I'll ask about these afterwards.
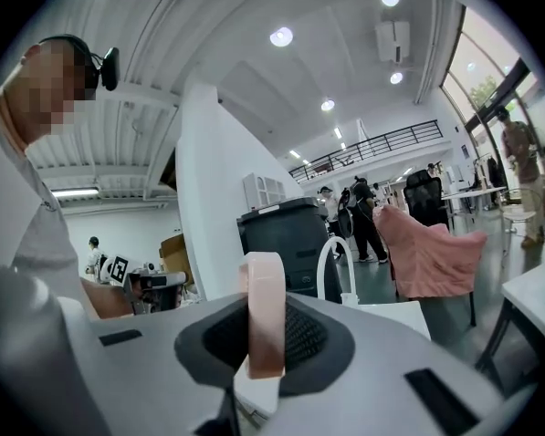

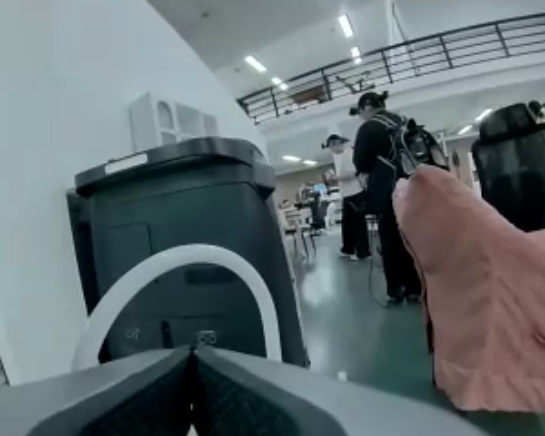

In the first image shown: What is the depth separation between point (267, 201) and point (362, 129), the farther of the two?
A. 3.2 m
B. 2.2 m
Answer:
B.
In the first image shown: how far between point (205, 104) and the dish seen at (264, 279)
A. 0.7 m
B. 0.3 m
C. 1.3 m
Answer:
C.
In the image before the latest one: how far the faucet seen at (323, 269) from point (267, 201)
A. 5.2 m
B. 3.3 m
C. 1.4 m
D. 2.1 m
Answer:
D.
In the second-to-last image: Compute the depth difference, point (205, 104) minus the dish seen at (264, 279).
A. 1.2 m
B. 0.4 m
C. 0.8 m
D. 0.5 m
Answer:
C.
